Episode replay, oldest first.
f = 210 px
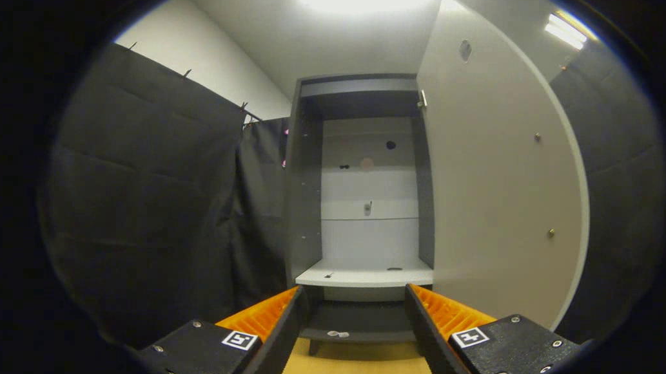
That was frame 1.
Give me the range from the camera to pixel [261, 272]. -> Around 959 mm.
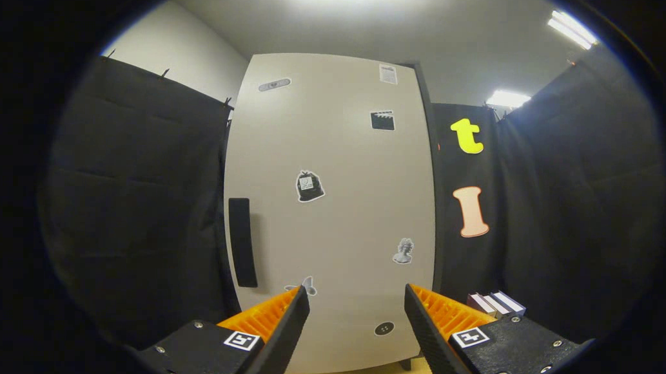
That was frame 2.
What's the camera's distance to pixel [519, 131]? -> About 803 mm.
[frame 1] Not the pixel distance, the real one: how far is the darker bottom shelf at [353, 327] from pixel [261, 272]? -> The distance is about 663 mm.
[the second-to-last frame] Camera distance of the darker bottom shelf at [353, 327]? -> Looks like 451 mm.
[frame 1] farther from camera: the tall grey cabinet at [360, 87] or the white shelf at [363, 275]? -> The tall grey cabinet is the farther one.
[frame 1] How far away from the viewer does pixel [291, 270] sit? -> 429 mm or so.
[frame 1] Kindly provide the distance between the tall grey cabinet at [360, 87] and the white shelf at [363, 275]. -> Around 584 mm.
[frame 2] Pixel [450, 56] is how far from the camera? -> I'd estimate 1674 mm.
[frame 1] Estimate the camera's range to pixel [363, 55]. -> Estimated at 1926 mm.
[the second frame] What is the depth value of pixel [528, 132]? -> Depth: 716 mm.
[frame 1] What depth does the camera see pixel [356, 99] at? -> It's 607 mm away.
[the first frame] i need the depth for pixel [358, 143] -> Estimated at 771 mm.
